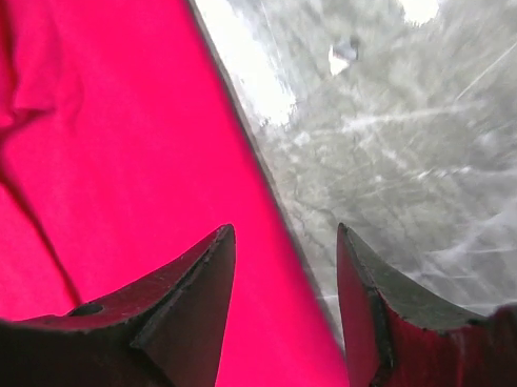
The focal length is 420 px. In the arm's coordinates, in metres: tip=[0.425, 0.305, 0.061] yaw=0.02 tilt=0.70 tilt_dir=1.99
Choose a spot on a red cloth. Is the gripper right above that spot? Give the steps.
Red cloth: at (91, 99)
Spot straight below the gripper: (317, 203)
Offset right in the picture ~ -0.119 m
Offset up in the picture ~ 0.045 m
Picture right, in the arm's axes = (cos(yaw), sin(yaw)) = (cos(0.02), sin(0.02)) = (1.000, 0.020)
Picture up, in the arm's axes = (-sin(yaw), cos(yaw)) = (-0.020, 1.000)
Move = offset right * picture right + offset up * picture up = -0.119 * (1.000, 0.020) + 0.045 * (-0.020, 1.000) = (-0.120, 0.043) m
New position = tip + move = (0.425, 0.305) + (-0.120, 0.043) = (0.305, 0.348) m
Distance to move = sqrt((-0.120)**2 + 0.043**2) = 0.127 m
Lined up (within 0.02 m)? 0.127 >= 0.02, so no
